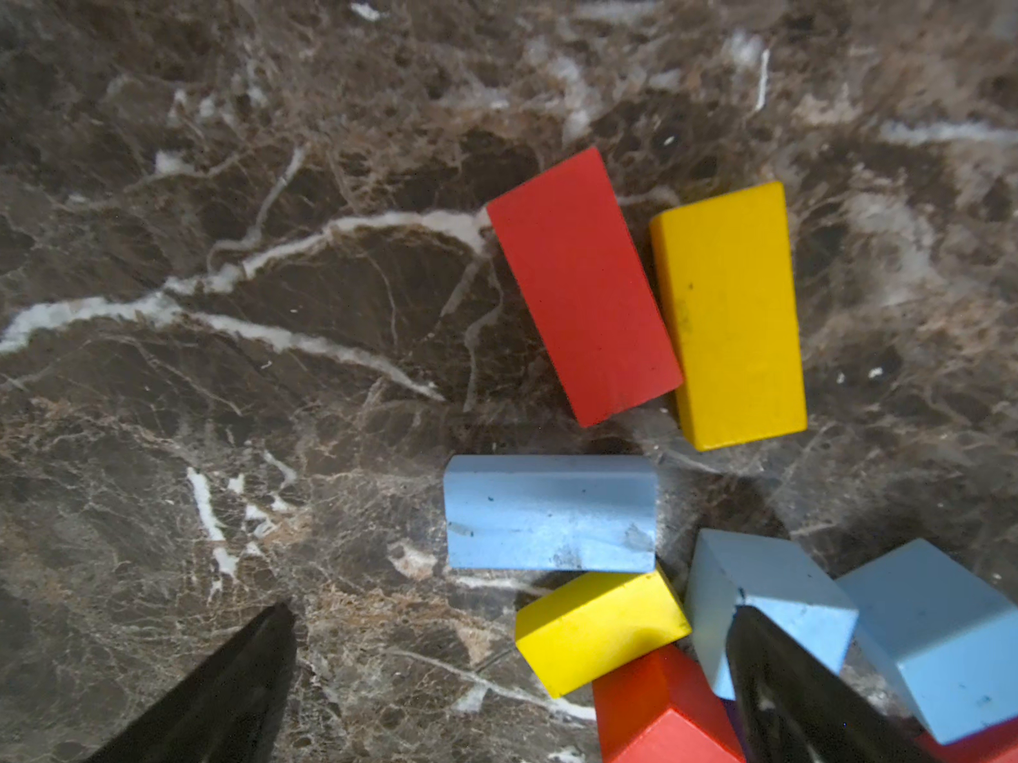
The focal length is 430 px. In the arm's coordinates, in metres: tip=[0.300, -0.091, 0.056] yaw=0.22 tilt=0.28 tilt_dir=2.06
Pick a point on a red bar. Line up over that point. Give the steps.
Red bar: at (559, 223)
Spot straight below the gripper: (519, 548)
Gap right in the picture ≈ 0.009 m
Gap up in the picture ≈ 0.083 m
Picture right, in the arm's axes = (cos(yaw), sin(yaw)) = (cos(0.22), sin(0.22)) = (0.976, 0.218)
Picture up, in the arm's axes = (-sin(yaw), cos(yaw)) = (-0.218, 0.976)
Move = gap right × picture right + gap up × picture up = 0.009 × (0.976, 0.218) + 0.083 × (-0.218, 0.976) = (-0.009, 0.083) m
New position = tip + move = (0.300, -0.091) + (-0.009, 0.083) = (0.291, -0.008) m
Length of the move = √((-0.009)² + 0.083²) = 0.083 m
Lined up already (within 0.02 m)? 0.083 ≥ 0.02, so no
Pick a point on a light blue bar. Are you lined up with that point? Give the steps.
Light blue bar: at (534, 511)
Spot straight below the gripper: (519, 548)
Gap right in the picture ≈ 0.005 m
Gap up in the picture ≈ 0.011 m
Picture right, in the arm's axes = (cos(yaw), sin(yaw)) = (cos(0.22), sin(0.22)) = (0.976, 0.218)
Picture up, in the arm's axes = (-sin(yaw), cos(yaw)) = (-0.218, 0.976)
Move = gap right × picture right + gap up × picture up = 0.005 × (0.976, 0.218) + 0.011 × (-0.218, 0.976) = (0.002, 0.012) m
New position = tip + move = (0.300, -0.091) + (0.002, 0.012) = (0.302, -0.079) m
Length of the move = √(0.002² + 0.012²) = 0.012 m
Lined up (within 0.02 m)? 0.012 < 0.02, so yes
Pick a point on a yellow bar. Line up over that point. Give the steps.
Yellow bar: at (718, 240)
Spot straight below the gripper: (519, 548)
Gap right in the picture ≈ 0.048 m
Gap up in the picture ≈ 0.080 m
Picture right, in the arm's axes = (cos(yaw), sin(yaw)) = (cos(0.22), sin(0.22)) = (0.976, 0.218)
Picture up, in the arm's axes = (-sin(yaw), cos(yaw)) = (-0.218, 0.976)
Move = gap right × picture right + gap up × picture up = 0.048 × (0.976, 0.218) + 0.080 × (-0.218, 0.976) = (0.029, 0.089) m
New position = tip + move = (0.300, -0.091) + (0.029, 0.089) = (0.329, -0.002) m
Length of the move = √(0.029² + 0.089²) = 0.094 m
Lined up already (within 0.02 m)? 0.094 ≥ 0.02, so no
